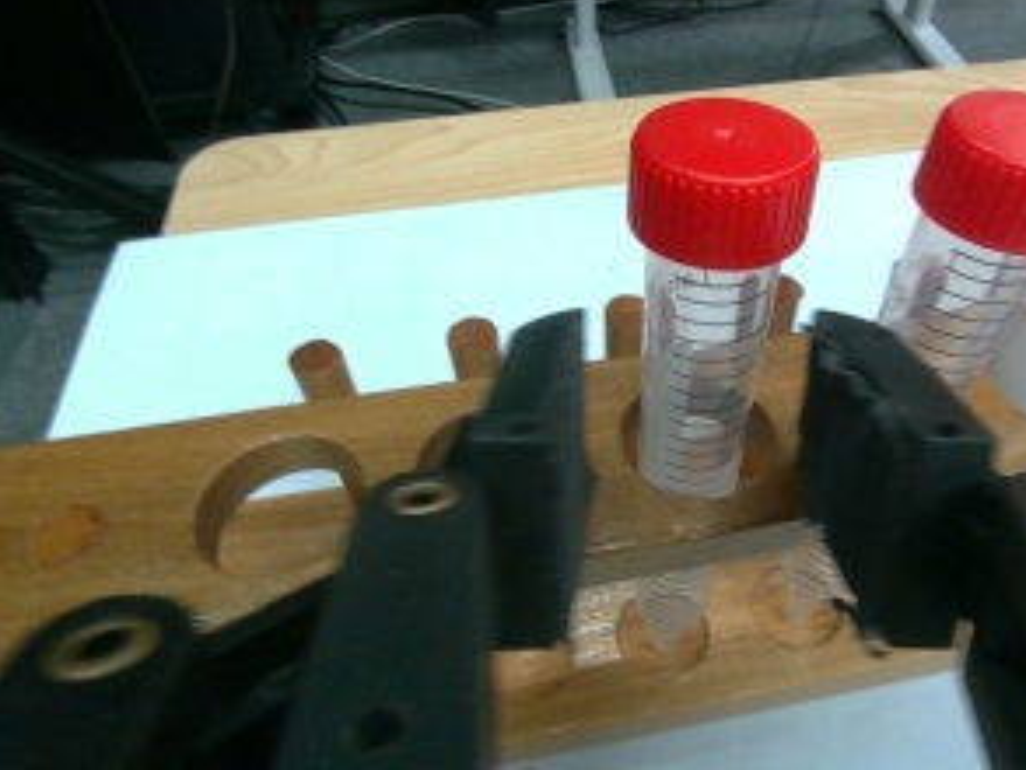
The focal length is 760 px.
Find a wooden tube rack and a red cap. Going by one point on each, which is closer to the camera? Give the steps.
Wooden tube rack: pixel (110, 516), depth ≈ 10.4 cm
Red cap: pixel (723, 183), depth ≈ 7.7 cm
Depths: 7.7 < 10.4
Closer to the camera: red cap
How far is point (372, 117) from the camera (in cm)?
147.8
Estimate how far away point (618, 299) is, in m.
0.15
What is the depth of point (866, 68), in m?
1.60
